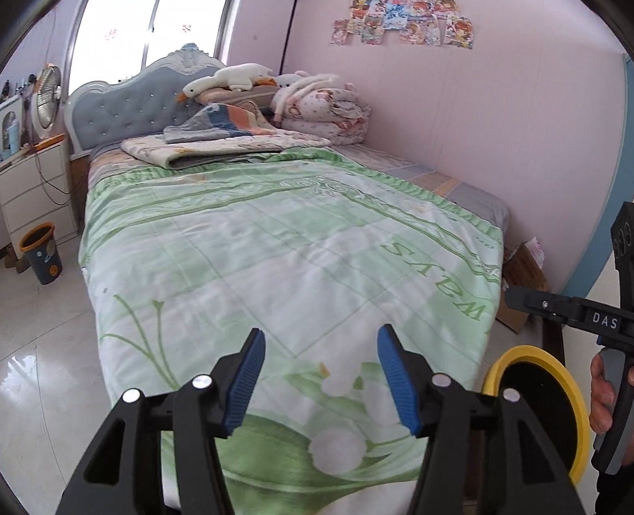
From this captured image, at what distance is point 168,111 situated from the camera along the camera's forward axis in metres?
1.458

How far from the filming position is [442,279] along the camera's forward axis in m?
0.402

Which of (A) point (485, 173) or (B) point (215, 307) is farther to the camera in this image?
(A) point (485, 173)

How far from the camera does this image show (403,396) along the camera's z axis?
7.5 cm

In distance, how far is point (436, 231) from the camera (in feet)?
1.821

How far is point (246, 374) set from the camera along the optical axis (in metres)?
0.084

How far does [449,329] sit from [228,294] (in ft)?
0.962

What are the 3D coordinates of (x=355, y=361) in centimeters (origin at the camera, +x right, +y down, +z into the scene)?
(3.8, 10.3, 23.4)

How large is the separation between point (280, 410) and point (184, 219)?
1.256ft

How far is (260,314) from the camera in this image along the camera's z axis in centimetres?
26.6

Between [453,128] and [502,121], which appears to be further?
[453,128]

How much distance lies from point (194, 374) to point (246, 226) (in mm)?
296

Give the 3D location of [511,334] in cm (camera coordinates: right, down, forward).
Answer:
(110.4, 42.0, 106.4)

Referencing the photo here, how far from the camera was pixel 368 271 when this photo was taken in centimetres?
37.5

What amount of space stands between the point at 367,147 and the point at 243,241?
163.4 cm

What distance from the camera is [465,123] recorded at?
127.3 centimetres

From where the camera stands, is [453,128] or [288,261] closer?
[288,261]

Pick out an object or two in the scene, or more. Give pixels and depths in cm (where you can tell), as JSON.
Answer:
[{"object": "cardboard box", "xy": [524, 278], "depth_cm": 105.7}, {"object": "small blue bin", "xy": [42, 253]}, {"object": "plush goose", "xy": [226, 81], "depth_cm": 142.7}, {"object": "white nightstand", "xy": [33, 192]}]
